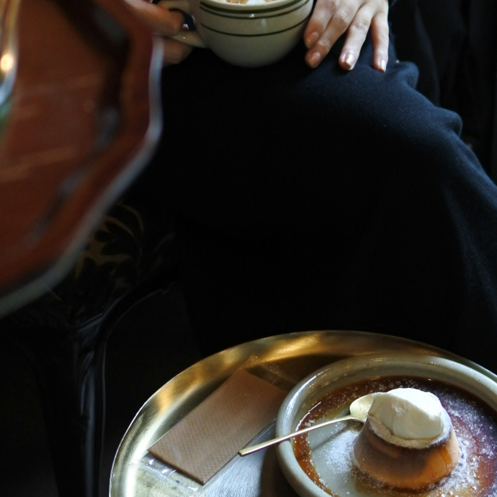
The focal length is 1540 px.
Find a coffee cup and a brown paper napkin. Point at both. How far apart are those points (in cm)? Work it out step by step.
Coffee cup: pixel (247, 5), depth ≈ 141.2 cm
Brown paper napkin: pixel (220, 426), depth ≈ 128.3 cm
Offset in the image plane ≈ 36.6 cm
Depth offset = 141.2 - 128.3 = 12.9 cm
Straight-line distance = √(offset in the image plane² + depth offset²) = √(36.6² + 12.9²) = 38.8 cm
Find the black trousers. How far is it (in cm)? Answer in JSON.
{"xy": [351, 219], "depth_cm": 151.1}
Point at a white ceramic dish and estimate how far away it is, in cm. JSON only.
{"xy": [349, 430], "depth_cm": 127.9}
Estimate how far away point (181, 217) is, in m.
1.63
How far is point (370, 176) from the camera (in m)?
1.48
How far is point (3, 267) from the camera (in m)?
0.78
